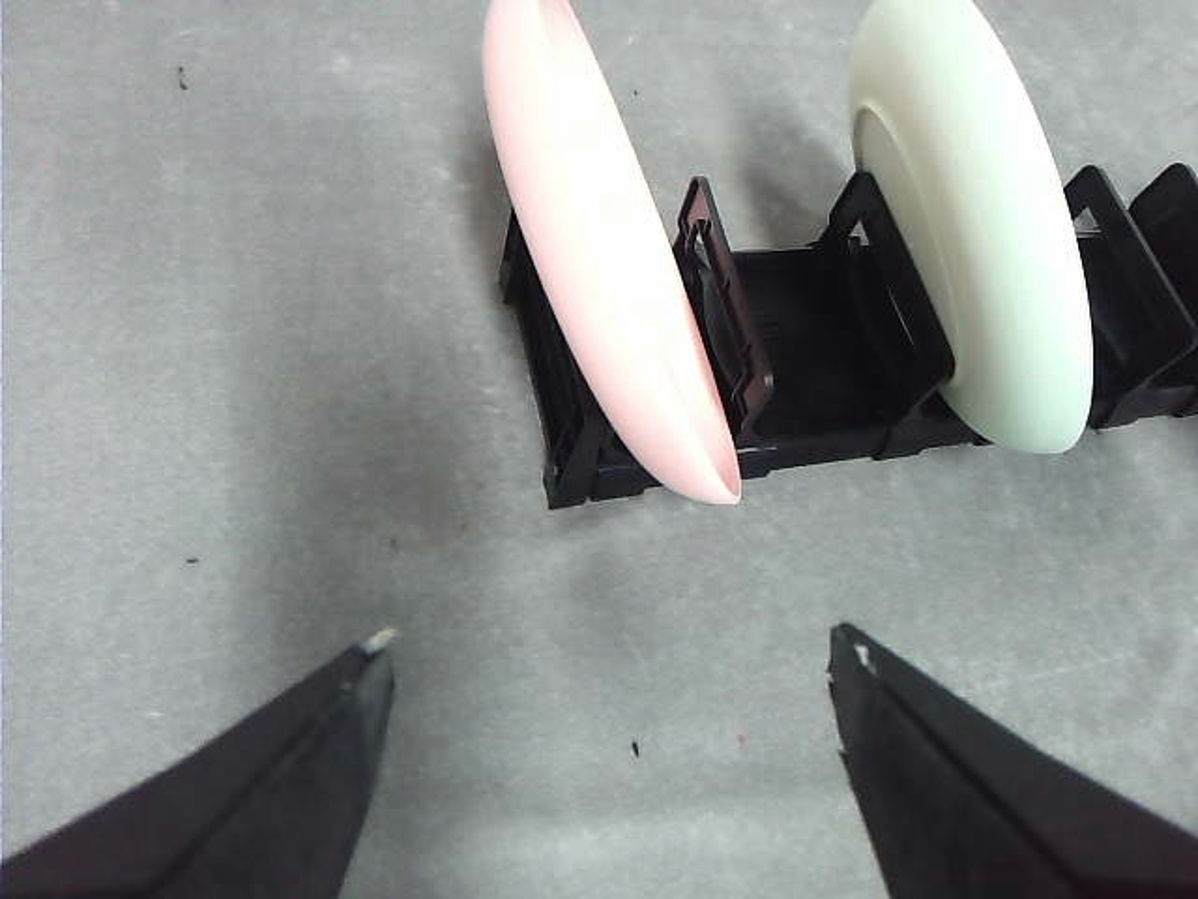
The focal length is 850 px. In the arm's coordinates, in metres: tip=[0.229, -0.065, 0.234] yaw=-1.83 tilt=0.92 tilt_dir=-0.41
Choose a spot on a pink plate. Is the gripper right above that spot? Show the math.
Pink plate: at (592, 229)
Where the gripper would land: (503, 843)
Error right in the picture ~ 0.004 m
Error up in the picture ~ 0.138 m
Picture right, in the arm's axes = (cos(yaw), sin(yaw)) = (cos(-1.83), sin(-1.83)) = (-0.256, -0.967)
Picture up, in the arm's axes = (-sin(yaw), cos(yaw)) = (0.967, -0.256)
Move = error right * picture right + error up * picture up = 0.004 * (-0.256, -0.967) + 0.138 * (0.967, -0.256) = (0.132, -0.039) m
Target = tip + move = (0.229, -0.065) + (0.132, -0.039) = (0.361, -0.104) m
Length of the move = sqrt(0.132**2 + (-0.039)**2) = 0.138 m
Lined up (within 0.02 m)? 0.138 >= 0.02, so no
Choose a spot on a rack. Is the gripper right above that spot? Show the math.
Rack: at (830, 354)
Where the gripper would land: (503, 843)
Error right in the picture ~ 0.146 m
Error up in the picture ~ 0.220 m
Picture right, in the arm's axes = (cos(yaw), sin(yaw)) = (cos(-1.83), sin(-1.83)) = (-0.256, -0.967)
Picture up, in the arm's axes = (-sin(yaw), cos(yaw)) = (0.967, -0.256)
Move = error right * picture right + error up * picture up = 0.146 * (-0.256, -0.967) + 0.220 * (0.967, -0.256) = (0.175, -0.198) m
Target = tip + move = (0.229, -0.065) + (0.175, -0.198) = (0.404, -0.263) m
Length of the move = sqrt(0.175**2 + (-0.198)**2) = 0.264 m
Lined up (within 0.02 m)? 0.264 >= 0.02, so no
